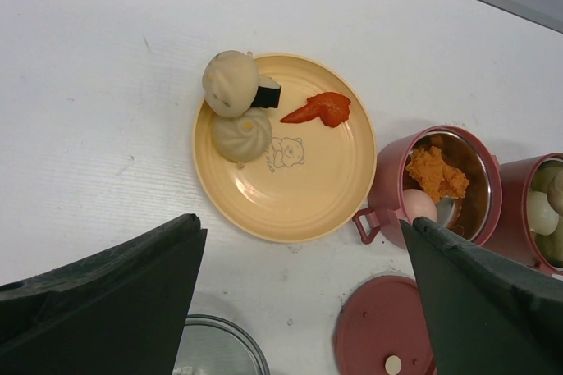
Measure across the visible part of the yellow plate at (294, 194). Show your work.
True span ~ 19.7 cm
Opposite edges: (220, 210), (353, 93)
Apparent span = sqrt((353 - 220)**2 + (210 - 93)**2) = 177 px
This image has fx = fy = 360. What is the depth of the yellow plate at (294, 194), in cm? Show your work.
Depth = focal length * true span / apparent span = 360 * 19.7 / 177 = 40.1 cm
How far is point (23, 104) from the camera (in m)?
0.310
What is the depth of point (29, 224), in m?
0.302
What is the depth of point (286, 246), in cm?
38.3
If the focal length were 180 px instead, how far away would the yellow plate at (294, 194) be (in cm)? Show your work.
Depth = focal length * true span / apparent span = 180 * 19.7 / 177 = 20.0 cm
